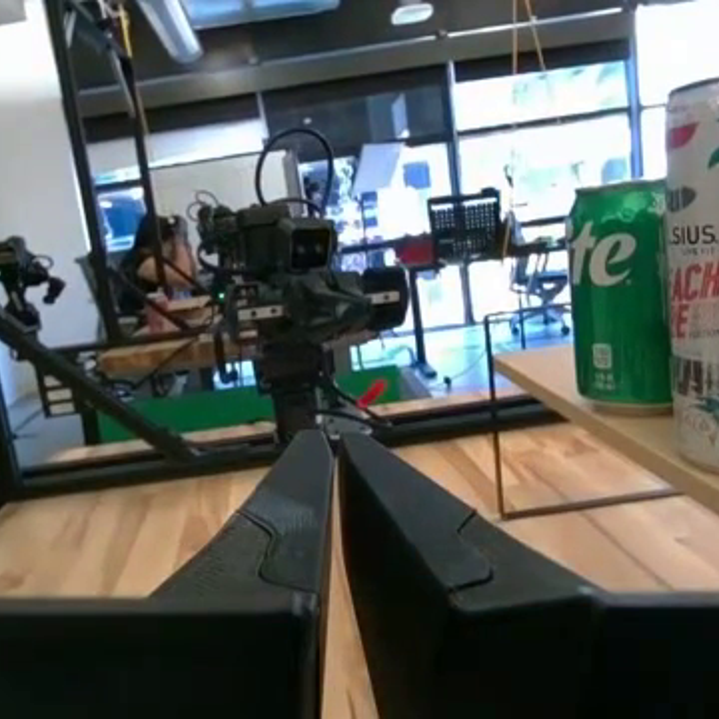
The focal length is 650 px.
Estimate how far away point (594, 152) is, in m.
4.469
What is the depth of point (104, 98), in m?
3.925
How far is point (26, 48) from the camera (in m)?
3.650
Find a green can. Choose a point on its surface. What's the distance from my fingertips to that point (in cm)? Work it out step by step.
Where the fingertips would meet: at (348, 467), depth: about 10.9 cm
Green can: at (618, 210), depth: about 32.5 cm
Forward = object depth - fingertip depth = 32.5 - 10.9 = 21.6 cm
Right of the fingertips: about 15.7 cm
Down from the fingertips: about -9.2 cm
Straight-line distance = sqrt(forward^2 + right^2 + down^2) = sqrt(21.6^2 + 15.7^2 + (-9.2)^2) = 28.2 cm
